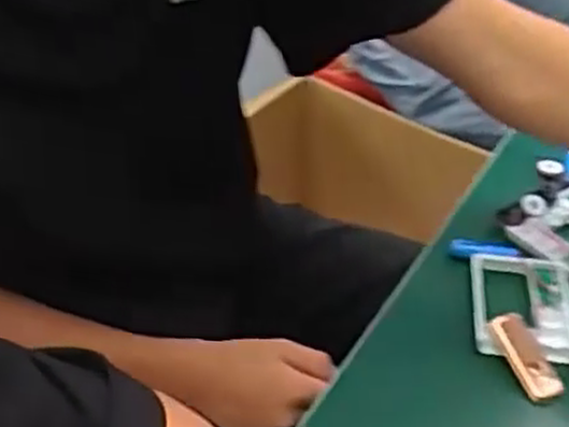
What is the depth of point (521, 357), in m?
0.56
